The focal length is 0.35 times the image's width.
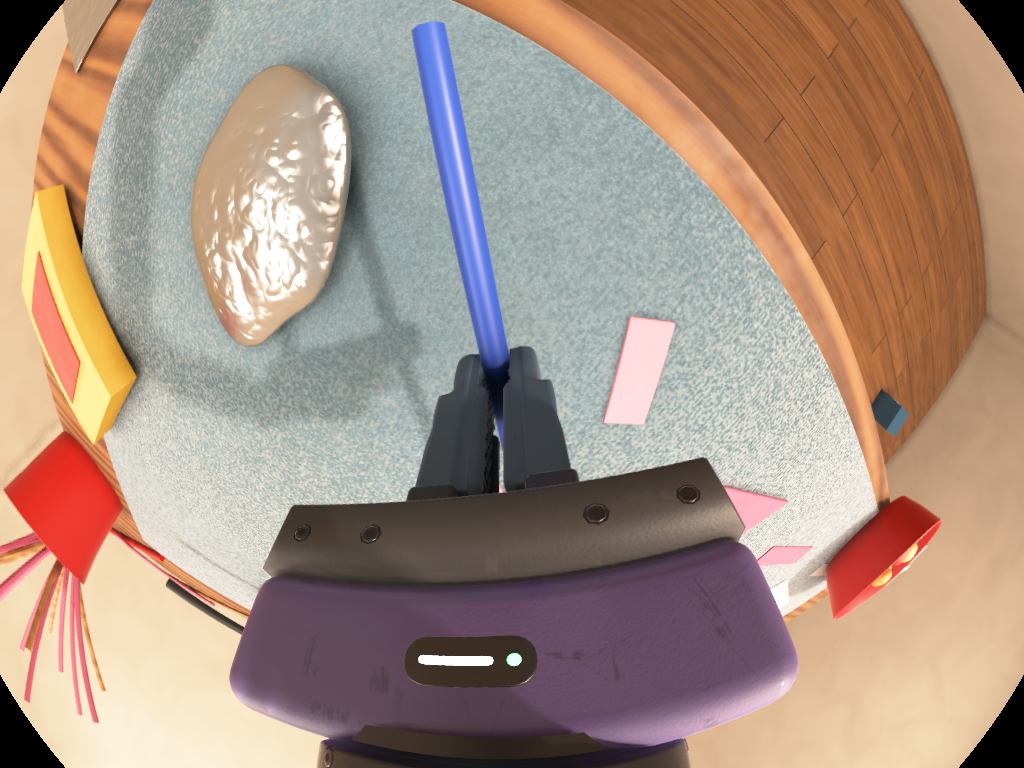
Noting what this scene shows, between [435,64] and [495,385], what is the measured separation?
0.120 meters

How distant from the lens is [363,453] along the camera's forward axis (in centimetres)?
32.5

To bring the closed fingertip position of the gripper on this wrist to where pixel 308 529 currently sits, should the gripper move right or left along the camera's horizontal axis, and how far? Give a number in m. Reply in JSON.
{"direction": "left", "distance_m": 0.039}

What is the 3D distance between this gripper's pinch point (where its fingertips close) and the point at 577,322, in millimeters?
126

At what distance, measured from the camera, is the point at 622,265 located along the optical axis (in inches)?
9.28

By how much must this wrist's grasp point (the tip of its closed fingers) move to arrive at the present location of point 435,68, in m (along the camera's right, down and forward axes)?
(-0.020, -0.097, -0.075)

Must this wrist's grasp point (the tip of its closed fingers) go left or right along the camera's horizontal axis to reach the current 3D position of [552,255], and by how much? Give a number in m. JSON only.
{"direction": "right", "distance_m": 0.032}

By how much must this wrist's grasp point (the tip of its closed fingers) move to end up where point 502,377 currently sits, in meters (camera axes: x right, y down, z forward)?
(0.001, 0.000, -0.014)

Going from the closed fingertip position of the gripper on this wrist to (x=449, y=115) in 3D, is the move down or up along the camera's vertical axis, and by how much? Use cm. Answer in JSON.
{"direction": "up", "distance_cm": 8.2}

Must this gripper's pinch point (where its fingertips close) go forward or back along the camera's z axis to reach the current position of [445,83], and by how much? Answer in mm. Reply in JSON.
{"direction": "back", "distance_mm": 71}

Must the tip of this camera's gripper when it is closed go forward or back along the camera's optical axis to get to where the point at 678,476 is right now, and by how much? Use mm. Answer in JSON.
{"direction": "back", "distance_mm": 92}

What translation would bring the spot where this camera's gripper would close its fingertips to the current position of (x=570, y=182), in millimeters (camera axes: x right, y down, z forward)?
(43, -130, 52)

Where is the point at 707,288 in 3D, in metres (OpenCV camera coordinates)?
(0.153, -0.075, 0.243)

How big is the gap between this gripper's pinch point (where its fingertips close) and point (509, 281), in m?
0.113

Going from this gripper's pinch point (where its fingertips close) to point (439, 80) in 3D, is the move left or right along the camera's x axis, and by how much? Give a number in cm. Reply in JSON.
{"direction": "left", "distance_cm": 1.8}

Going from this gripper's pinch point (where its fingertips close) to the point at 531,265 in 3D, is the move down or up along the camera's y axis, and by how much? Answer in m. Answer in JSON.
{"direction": "up", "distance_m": 0.080}

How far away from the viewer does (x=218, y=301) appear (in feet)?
0.725

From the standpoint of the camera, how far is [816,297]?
25.5cm
